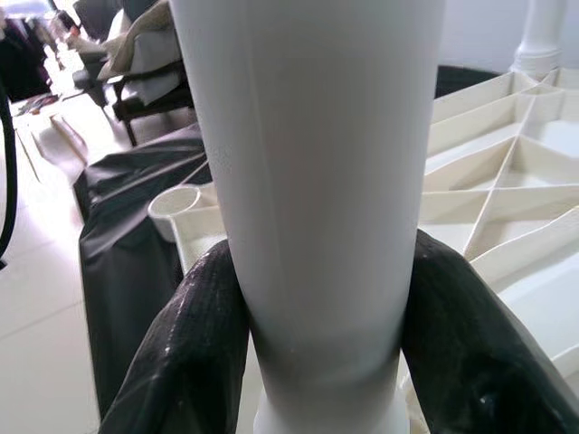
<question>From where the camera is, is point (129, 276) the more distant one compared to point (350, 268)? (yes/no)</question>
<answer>Yes.</answer>
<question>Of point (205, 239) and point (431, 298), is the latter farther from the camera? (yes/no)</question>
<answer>No.</answer>
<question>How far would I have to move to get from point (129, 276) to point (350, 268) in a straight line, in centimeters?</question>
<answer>It comes to 31.9 cm.</answer>
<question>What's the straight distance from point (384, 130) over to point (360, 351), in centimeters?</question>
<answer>Straight line: 4.1 cm.</answer>
